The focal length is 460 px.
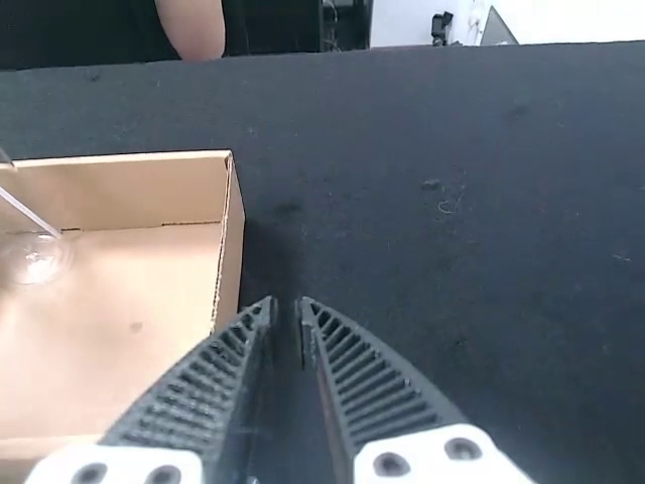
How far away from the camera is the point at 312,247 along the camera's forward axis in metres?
0.252

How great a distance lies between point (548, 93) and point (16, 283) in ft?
1.153

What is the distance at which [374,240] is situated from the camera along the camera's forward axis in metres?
0.252

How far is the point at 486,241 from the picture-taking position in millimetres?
247

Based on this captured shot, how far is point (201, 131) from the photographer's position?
0.318 metres

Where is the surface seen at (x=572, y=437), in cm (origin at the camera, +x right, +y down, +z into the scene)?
(10.5, 8.1, 18.6)

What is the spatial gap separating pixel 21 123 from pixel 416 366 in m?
0.325

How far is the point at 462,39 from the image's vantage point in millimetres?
971

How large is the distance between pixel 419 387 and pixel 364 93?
0.889 feet

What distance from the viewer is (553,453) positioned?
0.183 meters

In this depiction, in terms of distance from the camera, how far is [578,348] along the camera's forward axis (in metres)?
0.208

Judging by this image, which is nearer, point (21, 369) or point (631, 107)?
point (21, 369)

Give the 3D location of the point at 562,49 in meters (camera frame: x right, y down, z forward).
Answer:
(0.186, -0.141, 0.344)

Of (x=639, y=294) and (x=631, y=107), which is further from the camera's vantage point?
(x=631, y=107)

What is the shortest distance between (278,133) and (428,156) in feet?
0.332

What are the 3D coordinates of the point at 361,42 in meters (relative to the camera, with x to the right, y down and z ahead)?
(0.105, -0.439, 1.032)

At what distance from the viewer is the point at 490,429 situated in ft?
0.624

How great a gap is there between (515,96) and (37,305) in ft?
1.054

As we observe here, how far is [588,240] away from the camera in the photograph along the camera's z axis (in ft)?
0.796

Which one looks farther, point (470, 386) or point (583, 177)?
point (583, 177)

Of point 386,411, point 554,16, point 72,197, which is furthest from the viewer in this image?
point 554,16

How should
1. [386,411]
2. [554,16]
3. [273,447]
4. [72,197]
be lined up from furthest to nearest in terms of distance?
[554,16], [72,197], [273,447], [386,411]

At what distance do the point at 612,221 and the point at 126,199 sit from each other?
0.263 meters
